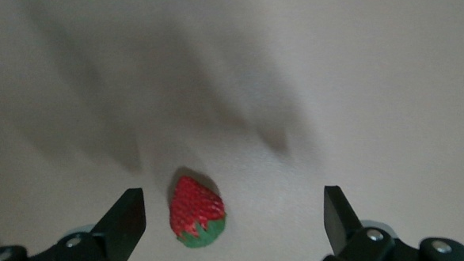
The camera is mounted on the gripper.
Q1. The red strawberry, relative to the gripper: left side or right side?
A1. left

